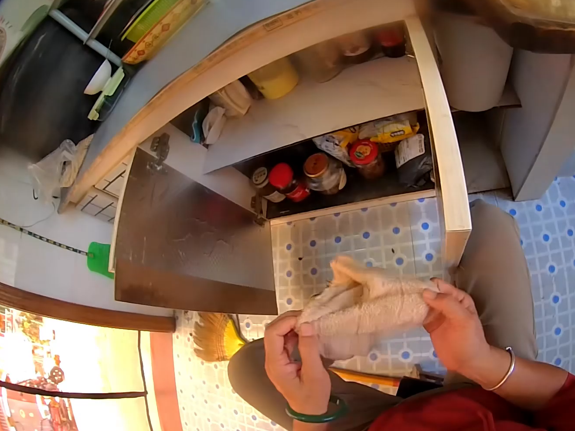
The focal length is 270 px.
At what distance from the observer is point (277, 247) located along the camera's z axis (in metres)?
1.04

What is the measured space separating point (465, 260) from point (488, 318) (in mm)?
89

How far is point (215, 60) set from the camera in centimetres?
30.5

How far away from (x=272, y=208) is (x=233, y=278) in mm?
373

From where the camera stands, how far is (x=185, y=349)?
114.1 cm

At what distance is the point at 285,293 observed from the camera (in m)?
0.96

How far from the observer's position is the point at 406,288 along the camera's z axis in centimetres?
26.7

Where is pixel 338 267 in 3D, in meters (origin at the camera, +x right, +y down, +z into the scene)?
(0.069, 0.072, 0.360)

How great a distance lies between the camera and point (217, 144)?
784mm

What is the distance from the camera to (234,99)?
708 mm

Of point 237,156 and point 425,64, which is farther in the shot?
point 237,156

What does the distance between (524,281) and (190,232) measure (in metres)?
0.70

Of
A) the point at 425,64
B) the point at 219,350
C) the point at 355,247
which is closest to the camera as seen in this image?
the point at 425,64

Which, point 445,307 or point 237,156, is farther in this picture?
point 237,156

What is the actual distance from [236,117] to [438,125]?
70.2cm

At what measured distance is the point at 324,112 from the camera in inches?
23.61

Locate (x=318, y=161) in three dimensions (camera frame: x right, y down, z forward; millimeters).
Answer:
(92, -164, 798)

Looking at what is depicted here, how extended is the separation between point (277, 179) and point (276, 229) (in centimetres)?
28.0

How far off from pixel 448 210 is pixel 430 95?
11.4 centimetres

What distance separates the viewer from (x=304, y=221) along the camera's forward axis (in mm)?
1016

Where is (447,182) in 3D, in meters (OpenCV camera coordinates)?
(0.116, -0.026, 0.170)

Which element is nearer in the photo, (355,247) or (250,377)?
(250,377)

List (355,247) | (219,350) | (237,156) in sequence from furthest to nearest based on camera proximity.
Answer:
(219,350) > (355,247) > (237,156)
